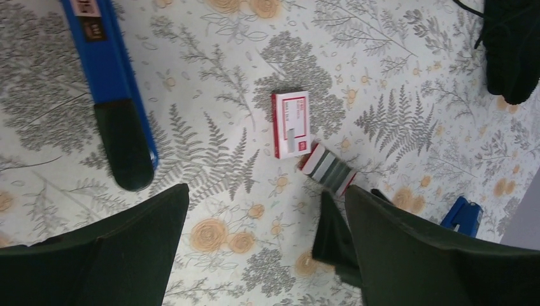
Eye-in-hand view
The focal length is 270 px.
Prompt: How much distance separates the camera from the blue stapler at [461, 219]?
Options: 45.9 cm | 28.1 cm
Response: 45.9 cm

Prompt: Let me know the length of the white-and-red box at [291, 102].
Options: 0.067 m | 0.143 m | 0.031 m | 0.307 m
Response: 0.067 m

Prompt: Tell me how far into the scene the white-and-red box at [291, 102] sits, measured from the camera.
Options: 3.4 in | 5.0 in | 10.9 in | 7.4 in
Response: 10.9 in

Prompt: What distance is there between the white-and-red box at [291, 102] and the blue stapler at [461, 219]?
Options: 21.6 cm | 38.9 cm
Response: 38.9 cm

